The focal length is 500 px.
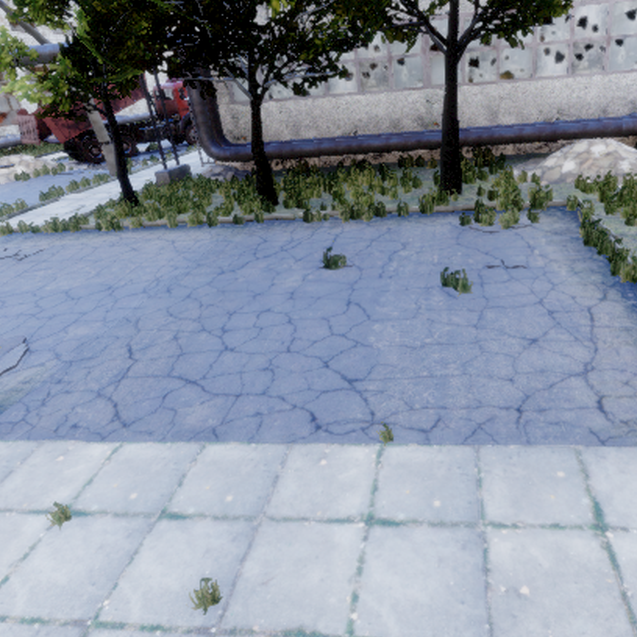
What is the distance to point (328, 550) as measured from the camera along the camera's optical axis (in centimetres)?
438

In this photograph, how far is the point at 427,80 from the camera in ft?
60.4

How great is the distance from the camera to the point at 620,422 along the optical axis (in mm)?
5018

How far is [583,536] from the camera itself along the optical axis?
13.1 feet

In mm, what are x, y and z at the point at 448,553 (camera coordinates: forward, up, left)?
(4111, -1921, -1089)

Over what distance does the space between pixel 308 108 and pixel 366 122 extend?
94.6 inches

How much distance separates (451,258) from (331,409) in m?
5.08

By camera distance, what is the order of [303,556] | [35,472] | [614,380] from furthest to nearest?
[35,472] → [614,380] → [303,556]

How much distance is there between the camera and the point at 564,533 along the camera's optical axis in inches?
159

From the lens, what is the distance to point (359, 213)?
13.1 m

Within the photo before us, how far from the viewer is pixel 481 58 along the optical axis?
26626 millimetres

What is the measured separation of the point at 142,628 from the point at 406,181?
13372mm

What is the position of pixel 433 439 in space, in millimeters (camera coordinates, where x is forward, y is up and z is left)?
(5318, -1287, -1251)

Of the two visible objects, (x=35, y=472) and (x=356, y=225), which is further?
(x=356, y=225)

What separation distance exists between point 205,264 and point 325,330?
4624 mm

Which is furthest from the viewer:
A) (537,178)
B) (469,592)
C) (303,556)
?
(537,178)

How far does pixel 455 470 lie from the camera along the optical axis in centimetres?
487

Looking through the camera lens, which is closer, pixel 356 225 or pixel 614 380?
pixel 614 380

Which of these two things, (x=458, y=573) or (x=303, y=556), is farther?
(x=303, y=556)

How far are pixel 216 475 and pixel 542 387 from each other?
3.80 meters

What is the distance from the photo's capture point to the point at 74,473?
587cm

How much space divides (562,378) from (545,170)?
36.7ft

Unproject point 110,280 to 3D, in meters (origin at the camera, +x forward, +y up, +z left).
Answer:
(11.36, 0.86, 4.34)
